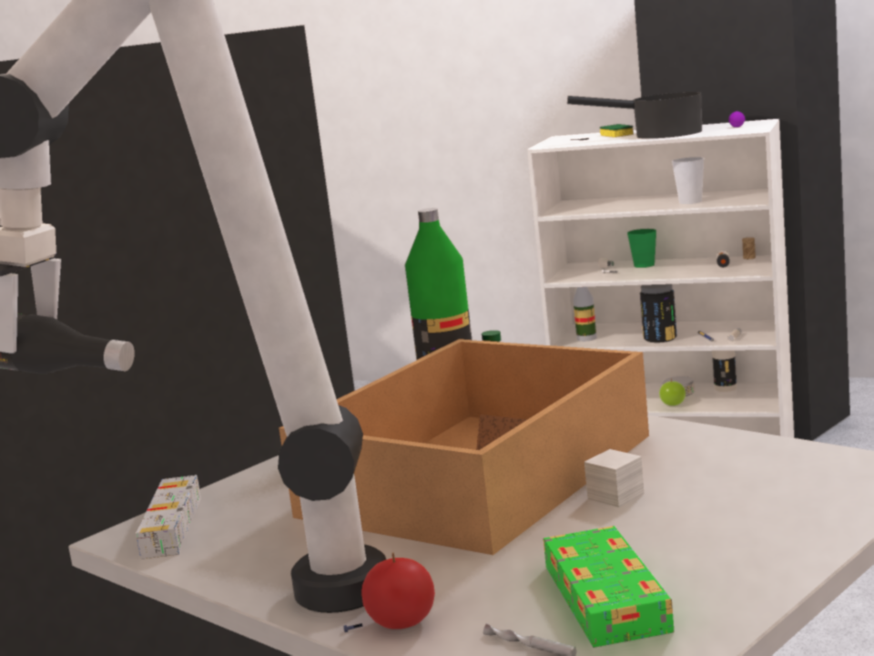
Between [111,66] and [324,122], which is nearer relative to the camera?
[111,66]

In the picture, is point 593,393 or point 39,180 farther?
point 593,393

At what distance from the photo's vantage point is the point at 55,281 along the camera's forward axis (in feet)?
4.293

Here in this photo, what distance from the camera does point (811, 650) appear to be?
2.412 metres

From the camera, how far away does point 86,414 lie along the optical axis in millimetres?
1849

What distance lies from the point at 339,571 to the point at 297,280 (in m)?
0.311

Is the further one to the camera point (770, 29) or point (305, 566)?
point (770, 29)

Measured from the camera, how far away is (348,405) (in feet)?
5.356

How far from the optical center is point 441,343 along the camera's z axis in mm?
1852

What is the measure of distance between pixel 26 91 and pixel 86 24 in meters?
0.086

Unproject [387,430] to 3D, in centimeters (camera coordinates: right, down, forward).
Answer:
(-6.8, 14.0, 170.4)

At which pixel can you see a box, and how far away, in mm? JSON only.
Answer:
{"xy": [607, 587], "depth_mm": 1214}

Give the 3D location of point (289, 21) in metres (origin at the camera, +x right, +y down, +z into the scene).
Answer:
(-0.503, -1.048, 4.272)

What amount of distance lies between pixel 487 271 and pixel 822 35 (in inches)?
55.71

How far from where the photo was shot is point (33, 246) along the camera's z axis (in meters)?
1.252

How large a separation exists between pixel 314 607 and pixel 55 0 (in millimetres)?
3794

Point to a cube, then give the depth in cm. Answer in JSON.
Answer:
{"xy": [614, 477], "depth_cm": 147.9}

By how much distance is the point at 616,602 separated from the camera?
1.182 metres

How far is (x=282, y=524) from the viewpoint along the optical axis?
1.555 meters
